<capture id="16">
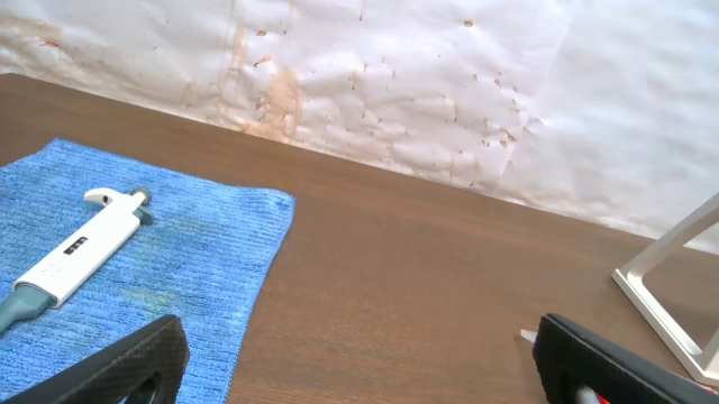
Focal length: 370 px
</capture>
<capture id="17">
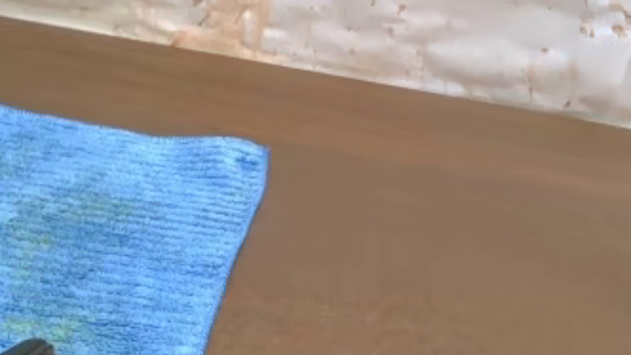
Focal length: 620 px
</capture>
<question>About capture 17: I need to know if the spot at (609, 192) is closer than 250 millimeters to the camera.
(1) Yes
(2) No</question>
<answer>(2) No</answer>
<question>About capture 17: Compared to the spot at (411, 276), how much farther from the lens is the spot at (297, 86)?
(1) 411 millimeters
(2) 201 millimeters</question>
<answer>(2) 201 millimeters</answer>
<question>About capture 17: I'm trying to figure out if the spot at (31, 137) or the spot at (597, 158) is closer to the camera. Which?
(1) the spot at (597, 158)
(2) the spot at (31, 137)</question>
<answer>(2) the spot at (31, 137)</answer>
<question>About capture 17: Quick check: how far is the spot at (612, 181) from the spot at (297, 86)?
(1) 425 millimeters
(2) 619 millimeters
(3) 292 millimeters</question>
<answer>(3) 292 millimeters</answer>
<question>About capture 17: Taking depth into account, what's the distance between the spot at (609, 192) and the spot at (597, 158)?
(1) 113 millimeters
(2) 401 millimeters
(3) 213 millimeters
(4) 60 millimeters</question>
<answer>(4) 60 millimeters</answer>
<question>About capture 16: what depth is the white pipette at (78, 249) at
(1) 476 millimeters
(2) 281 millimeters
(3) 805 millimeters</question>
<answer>(2) 281 millimeters</answer>
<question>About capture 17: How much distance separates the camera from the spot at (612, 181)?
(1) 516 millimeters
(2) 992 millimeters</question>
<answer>(1) 516 millimeters</answer>
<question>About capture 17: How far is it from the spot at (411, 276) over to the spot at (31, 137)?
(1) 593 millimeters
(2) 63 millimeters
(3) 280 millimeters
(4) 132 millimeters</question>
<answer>(3) 280 millimeters</answer>
